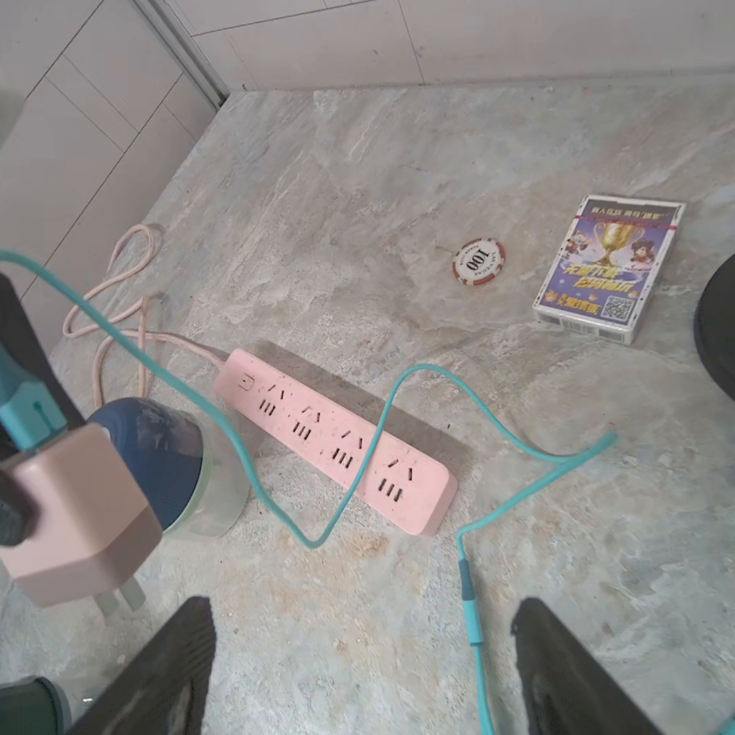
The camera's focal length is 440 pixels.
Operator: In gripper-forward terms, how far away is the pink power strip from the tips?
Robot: The forward distance from the fingertips along the tool axis to the pink power strip is 15.4 cm.
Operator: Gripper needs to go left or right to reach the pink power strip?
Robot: To reach the pink power strip, the hand has to go right.
